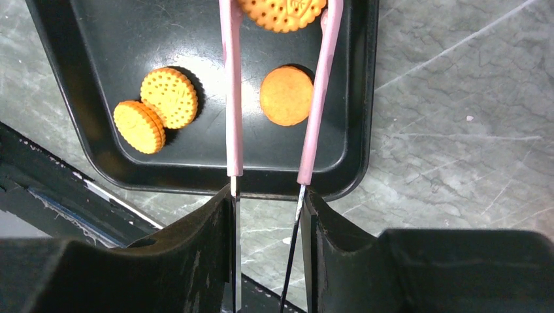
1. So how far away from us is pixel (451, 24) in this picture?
About 0.17 m.
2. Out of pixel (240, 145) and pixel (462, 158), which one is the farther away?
Pixel (462, 158).
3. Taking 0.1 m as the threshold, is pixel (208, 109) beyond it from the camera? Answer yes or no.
Yes.
